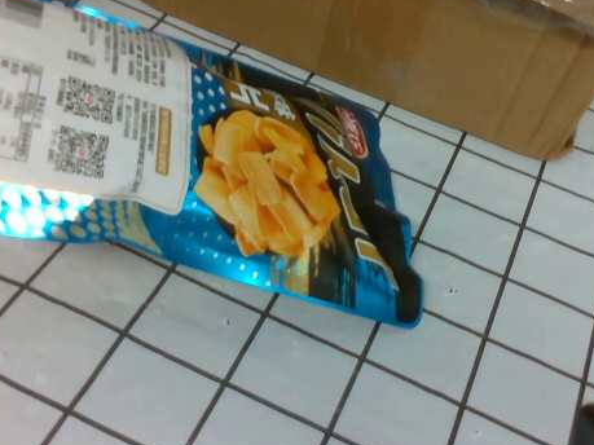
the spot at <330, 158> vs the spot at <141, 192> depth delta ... 6.9 centimeters.
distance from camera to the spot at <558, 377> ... 35.9 centimeters.
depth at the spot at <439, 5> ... 39.9 centimeters.
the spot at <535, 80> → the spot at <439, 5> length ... 6.4 centimeters.
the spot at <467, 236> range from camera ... 40.7 centimeters.
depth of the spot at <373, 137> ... 43.8 centimeters.
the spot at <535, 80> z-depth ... 40.9 centimeters.
